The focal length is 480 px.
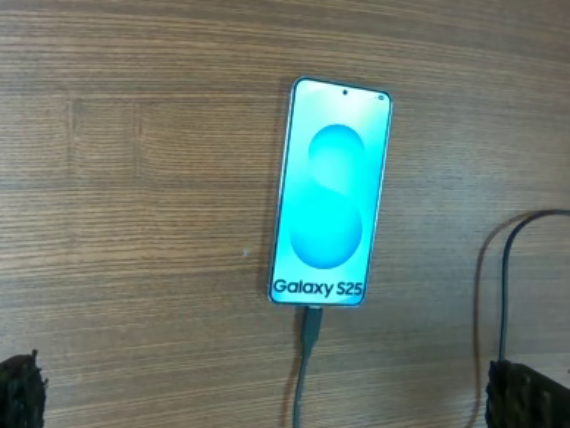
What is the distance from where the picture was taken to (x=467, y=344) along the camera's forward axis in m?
0.378

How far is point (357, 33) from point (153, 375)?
0.259 m

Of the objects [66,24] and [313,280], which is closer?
[66,24]

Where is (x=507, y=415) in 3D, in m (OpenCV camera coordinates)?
(0.044, 0.039, 0.093)

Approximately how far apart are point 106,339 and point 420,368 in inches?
9.09

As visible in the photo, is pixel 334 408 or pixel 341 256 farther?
pixel 334 408

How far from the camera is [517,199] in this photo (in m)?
0.374

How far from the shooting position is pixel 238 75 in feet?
0.964

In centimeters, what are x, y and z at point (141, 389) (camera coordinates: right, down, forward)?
(-9.1, 11.1, 29.9)

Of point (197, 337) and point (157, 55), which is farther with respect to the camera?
point (197, 337)

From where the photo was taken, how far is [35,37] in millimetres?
256

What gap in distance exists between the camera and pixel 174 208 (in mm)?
292

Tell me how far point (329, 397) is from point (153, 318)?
141mm

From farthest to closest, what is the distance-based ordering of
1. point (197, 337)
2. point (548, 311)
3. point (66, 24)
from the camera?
1. point (548, 311)
2. point (197, 337)
3. point (66, 24)

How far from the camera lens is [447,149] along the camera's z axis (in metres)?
0.348

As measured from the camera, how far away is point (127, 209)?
28.3cm

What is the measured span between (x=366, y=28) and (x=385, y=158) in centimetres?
8.7

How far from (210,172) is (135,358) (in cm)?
12.5

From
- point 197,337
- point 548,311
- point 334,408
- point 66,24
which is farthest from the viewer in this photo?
point 548,311

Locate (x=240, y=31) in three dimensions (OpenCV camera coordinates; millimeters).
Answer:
(-28, -111, 291)

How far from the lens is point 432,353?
1.207 ft

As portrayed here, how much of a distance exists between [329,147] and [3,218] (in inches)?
7.79

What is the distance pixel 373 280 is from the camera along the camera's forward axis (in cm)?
34.3
